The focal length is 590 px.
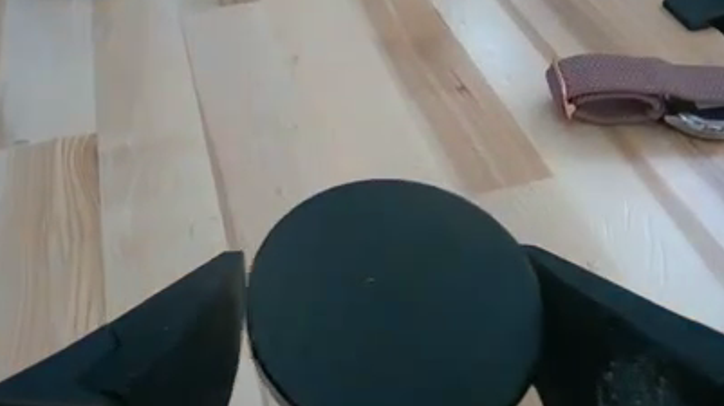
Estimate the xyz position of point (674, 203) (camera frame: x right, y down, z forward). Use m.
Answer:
(0.124, 0.000, 0.239)

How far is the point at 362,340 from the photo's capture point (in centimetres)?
8.6

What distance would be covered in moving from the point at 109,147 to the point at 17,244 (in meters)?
0.053

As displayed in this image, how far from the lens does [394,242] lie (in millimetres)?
95

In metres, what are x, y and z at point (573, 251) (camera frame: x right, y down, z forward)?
(0.077, 0.018, 0.220)

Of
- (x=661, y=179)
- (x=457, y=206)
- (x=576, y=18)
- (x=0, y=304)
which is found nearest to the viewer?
(x=457, y=206)

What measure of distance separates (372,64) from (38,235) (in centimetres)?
16.3

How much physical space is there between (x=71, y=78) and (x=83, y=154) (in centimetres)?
5.0

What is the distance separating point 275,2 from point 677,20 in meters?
0.218

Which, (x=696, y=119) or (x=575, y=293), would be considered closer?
(x=575, y=293)

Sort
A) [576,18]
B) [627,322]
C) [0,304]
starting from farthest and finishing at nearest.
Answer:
1. [576,18]
2. [0,304]
3. [627,322]

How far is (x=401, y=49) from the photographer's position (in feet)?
0.946

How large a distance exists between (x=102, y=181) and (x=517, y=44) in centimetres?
20.7

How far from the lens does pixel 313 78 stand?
0.271m

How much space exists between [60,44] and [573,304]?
0.275 metres

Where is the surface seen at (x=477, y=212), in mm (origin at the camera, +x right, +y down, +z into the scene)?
(19, 1, 100)

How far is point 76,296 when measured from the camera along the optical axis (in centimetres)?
19.4

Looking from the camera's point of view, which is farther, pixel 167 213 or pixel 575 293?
pixel 167 213

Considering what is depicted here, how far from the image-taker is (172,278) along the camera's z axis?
0.660 feet

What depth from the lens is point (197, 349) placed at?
0.077 m

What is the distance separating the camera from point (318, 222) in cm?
9.7

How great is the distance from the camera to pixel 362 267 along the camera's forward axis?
0.092m
